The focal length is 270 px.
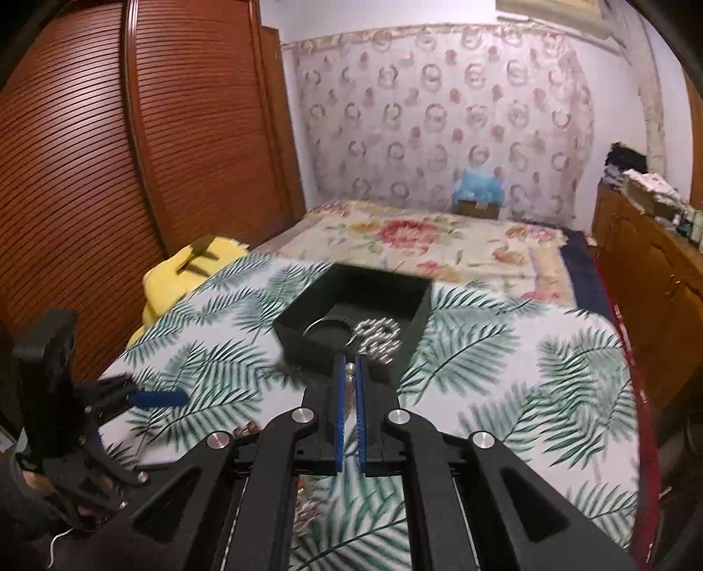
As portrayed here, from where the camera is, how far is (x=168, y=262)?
64.2 centimetres

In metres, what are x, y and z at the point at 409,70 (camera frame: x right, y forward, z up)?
(0.427, 1.412, 1.641)

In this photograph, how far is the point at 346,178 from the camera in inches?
84.70

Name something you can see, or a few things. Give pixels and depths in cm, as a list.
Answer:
- black box (351, 316): 33.9 cm

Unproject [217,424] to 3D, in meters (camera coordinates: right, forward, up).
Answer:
(-0.136, 0.230, -0.131)

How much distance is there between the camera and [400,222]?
128.8cm

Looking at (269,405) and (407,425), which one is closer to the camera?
(407,425)

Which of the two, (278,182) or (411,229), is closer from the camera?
(411,229)

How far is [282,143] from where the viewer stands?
1264mm

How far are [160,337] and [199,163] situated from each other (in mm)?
822

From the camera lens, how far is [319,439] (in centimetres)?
7.4

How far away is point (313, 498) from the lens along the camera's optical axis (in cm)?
16.9

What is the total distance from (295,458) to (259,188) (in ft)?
4.383

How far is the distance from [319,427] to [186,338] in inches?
14.04

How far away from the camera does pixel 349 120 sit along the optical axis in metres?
1.827

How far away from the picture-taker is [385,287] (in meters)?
0.322

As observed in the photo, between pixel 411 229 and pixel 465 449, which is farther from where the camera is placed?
pixel 411 229

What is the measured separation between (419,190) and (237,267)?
1833 mm
